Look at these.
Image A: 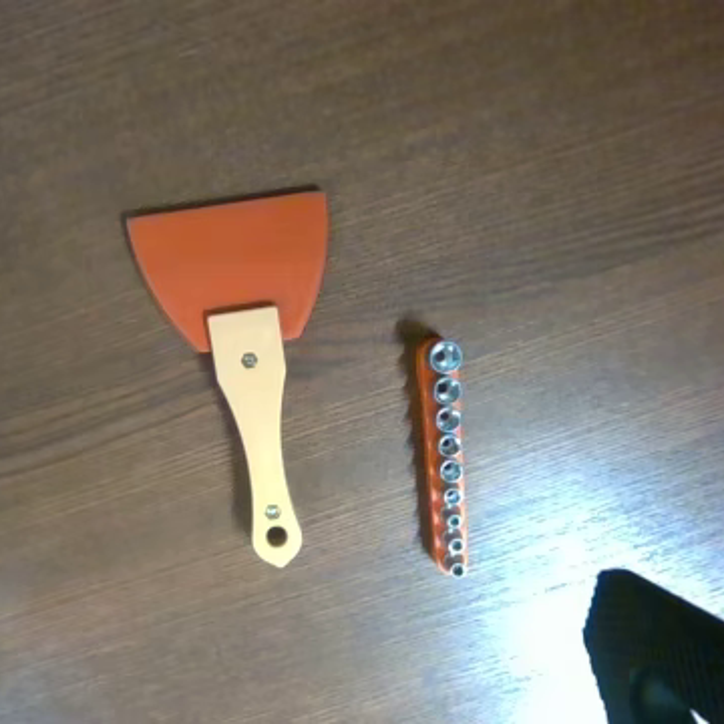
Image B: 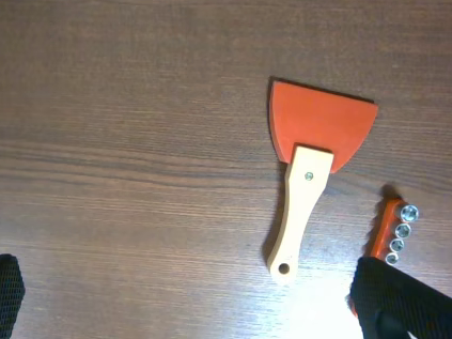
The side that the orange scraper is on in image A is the left.
